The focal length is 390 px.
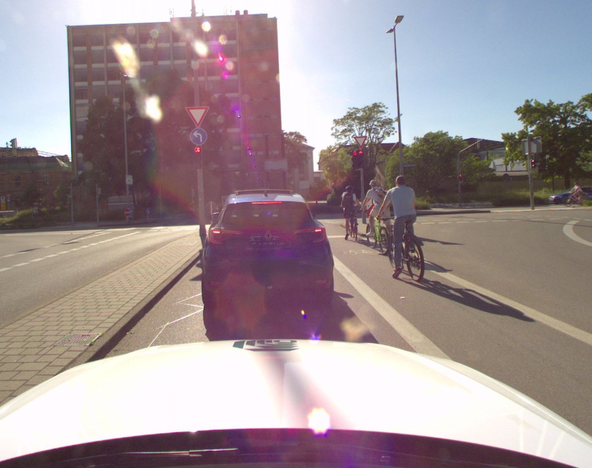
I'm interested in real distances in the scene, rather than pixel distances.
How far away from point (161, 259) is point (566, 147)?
4842 centimetres

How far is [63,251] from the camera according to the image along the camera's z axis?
38.7 feet

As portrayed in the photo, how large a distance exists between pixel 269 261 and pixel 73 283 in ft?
13.3

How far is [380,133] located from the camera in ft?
245

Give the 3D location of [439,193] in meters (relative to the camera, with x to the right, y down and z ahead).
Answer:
(18.18, -5.36, 52.51)

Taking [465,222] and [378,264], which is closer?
[378,264]

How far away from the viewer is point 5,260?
10.6m

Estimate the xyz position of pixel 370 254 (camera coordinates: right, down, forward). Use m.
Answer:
(1.73, 0.45, 9.78)

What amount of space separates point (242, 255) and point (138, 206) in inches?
2150

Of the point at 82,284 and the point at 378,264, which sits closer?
the point at 82,284

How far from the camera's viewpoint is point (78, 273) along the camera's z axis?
7.80 metres

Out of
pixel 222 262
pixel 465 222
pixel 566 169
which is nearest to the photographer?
pixel 222 262

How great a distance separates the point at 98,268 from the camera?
27.6 feet

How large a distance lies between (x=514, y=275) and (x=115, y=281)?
22.7ft

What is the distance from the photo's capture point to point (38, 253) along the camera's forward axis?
1164 centimetres

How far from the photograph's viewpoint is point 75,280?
7.16 metres

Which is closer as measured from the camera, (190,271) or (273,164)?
(190,271)

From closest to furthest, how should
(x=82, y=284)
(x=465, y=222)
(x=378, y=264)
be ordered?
(x=82, y=284) → (x=378, y=264) → (x=465, y=222)

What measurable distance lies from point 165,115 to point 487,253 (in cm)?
4703

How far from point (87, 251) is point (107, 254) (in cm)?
140

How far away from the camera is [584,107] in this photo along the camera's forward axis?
46.9m

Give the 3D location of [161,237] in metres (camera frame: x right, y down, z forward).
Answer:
(-5.46, 0.11, 15.23)

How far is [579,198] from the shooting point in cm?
3127
